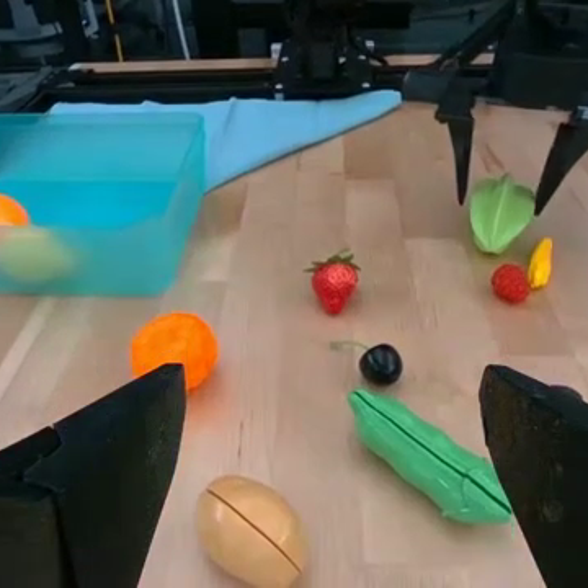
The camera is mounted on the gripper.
1. Starting at the orange ball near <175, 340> in the picture, which horizontal direction leads away from the pea pod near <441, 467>, right or left?
left
2. If the strawberry near <335, 278> had been mistakenly moved to exactly where the pea pod is, which way would it need to go back in the image, left or right?
left
3. Which way, right or left in the camera's view, would the orange ball move if kicked on the side turned toward the strawberry near <335, 278>?
left
